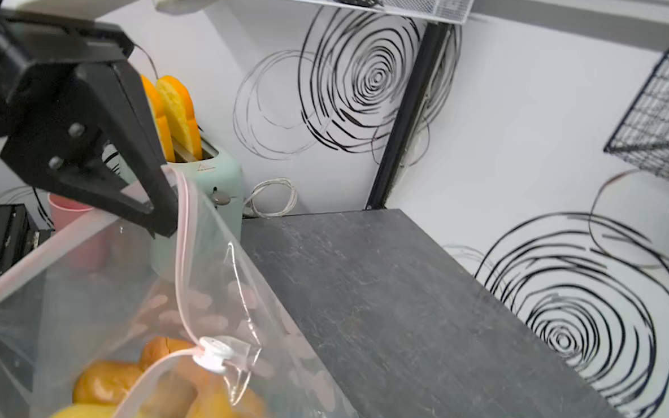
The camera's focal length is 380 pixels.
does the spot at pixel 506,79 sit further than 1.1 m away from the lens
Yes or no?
No
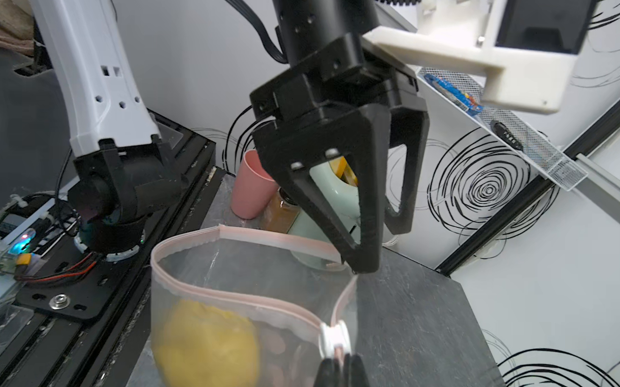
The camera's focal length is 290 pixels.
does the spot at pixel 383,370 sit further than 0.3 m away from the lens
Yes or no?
Yes
